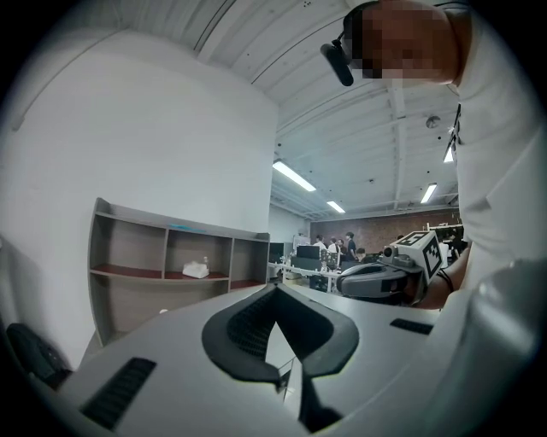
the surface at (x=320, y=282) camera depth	2.6 meters
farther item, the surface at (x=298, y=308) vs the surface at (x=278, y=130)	the surface at (x=278, y=130)
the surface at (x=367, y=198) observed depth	3.6 meters
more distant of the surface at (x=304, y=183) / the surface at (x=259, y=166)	the surface at (x=304, y=183)
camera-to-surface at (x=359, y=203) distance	4.1 meters
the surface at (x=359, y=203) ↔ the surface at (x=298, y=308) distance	5.1 meters
